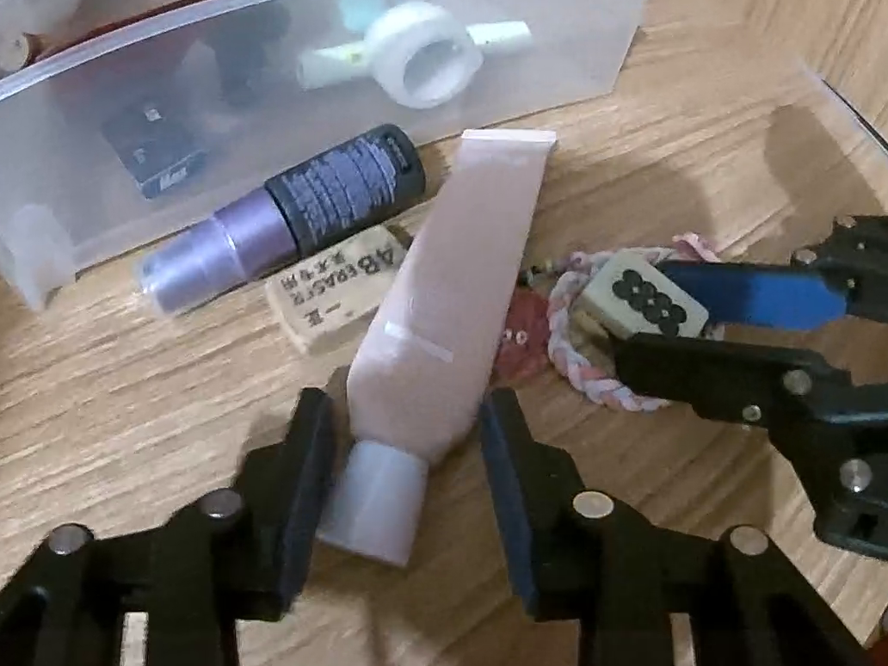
The wooden eraser block: how long?
(A) 0.6 cm
(B) 1.1 cm
(C) 3.7 cm
(D) 2.0 cm
(C)
What's the z-distance of the wooden eraser block from the camera?
(A) 36.9 cm
(B) 13.9 cm
(C) 22.6 cm
(D) 8.5 cm
(B)
Let me know the depth of the purple-and-black spray bottle.
(A) 14.0 cm
(B) 21.6 cm
(A)
I want to know how far the pink tube is from the camera.
(A) 13.9 cm
(B) 7.0 cm
(C) 3.5 cm
(A)
